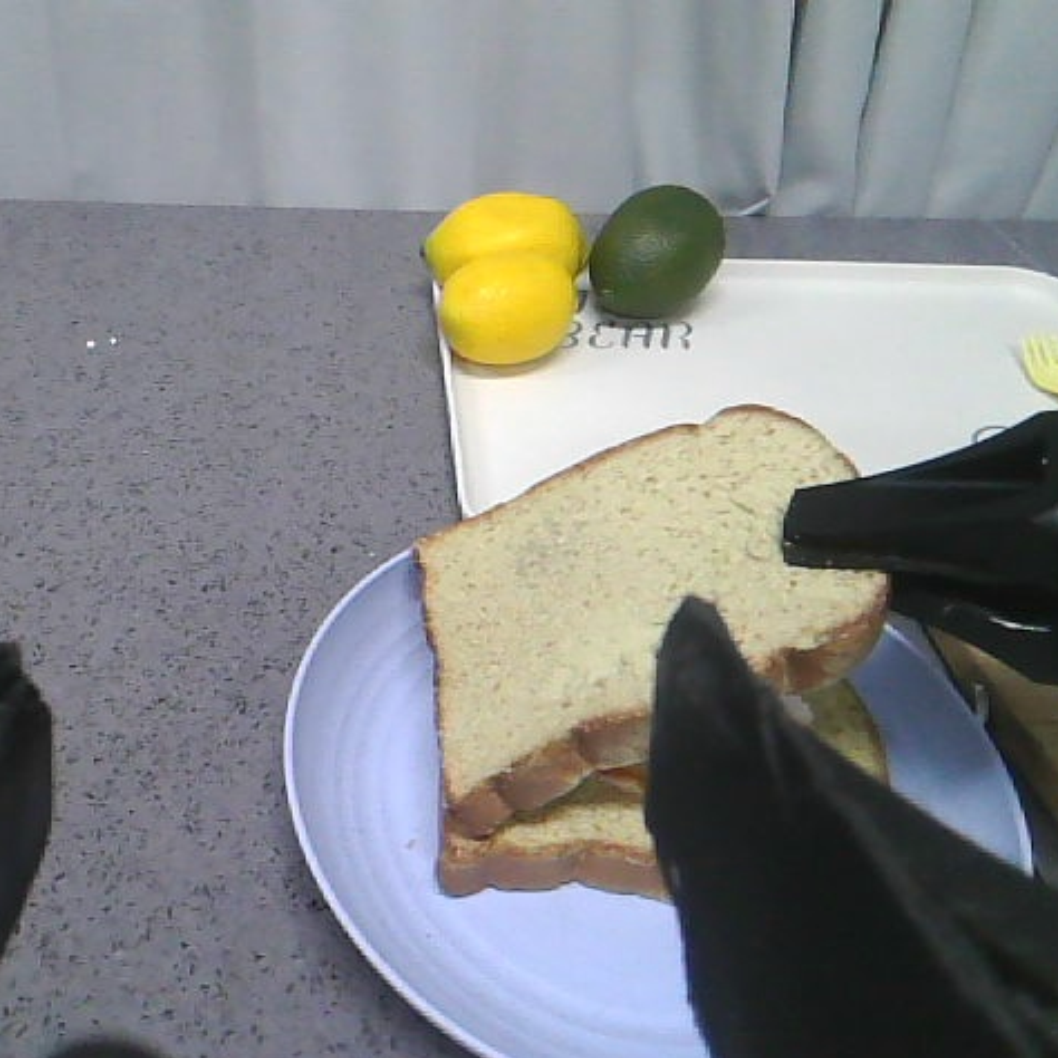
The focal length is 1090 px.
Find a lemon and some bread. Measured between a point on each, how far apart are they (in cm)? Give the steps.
Lemon: pixel (510, 302), depth ≈ 54.1 cm
Bread: pixel (554, 590), depth ≈ 34.6 cm
Difference across the image ≈ 12.4 cm
Depth difference = 54.1 - 34.6 = 19.5 cm
Straight-line distance = √(difference across the image² + depth difference²) = √(12.4² + 19.5²) = 23.1 cm
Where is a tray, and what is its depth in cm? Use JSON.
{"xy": [891, 356], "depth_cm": 59.4}
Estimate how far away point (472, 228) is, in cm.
58.6
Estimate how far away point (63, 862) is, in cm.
34.1
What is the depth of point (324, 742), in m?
0.354
